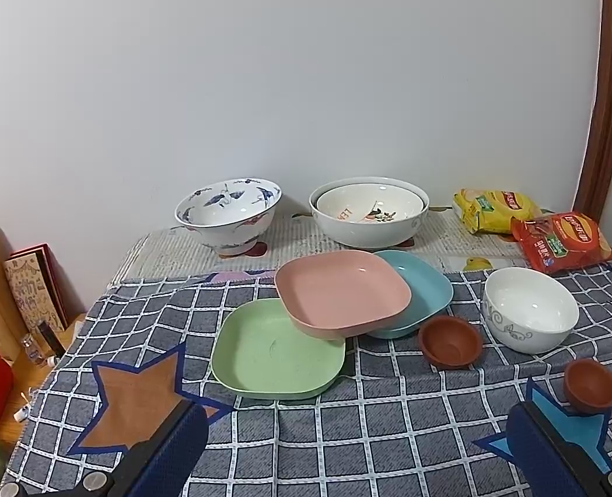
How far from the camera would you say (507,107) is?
599 millimetres

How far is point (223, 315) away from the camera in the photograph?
45.1cm

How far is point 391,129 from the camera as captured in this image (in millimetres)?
634

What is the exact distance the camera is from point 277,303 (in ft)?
1.434

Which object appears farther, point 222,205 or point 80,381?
point 222,205

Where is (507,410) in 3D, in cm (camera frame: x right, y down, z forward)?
(20.2, 16.1, 29.4)

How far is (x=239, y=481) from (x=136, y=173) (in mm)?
605

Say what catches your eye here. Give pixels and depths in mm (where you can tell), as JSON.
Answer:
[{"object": "blue plate", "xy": [422, 284], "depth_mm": 464}, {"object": "green plate", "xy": [270, 357], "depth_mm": 392}, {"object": "big white bowl", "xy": [370, 223], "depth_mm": 503}, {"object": "blue-patterned bowl", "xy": [228, 214]}, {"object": "pink plate", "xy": [342, 291], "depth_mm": 429}]

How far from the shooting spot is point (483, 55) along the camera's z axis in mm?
552

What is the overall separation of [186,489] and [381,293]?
299mm

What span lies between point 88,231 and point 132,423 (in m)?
0.555

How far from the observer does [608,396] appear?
0.255 m

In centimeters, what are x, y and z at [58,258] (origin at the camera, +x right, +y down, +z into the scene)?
(-62.0, -0.3, 73.9)

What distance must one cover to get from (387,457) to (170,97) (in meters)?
0.659

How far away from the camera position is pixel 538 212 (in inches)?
22.97

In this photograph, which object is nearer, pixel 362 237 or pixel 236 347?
pixel 236 347

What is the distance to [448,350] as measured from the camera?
0.363m

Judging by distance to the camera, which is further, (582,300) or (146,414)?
(582,300)
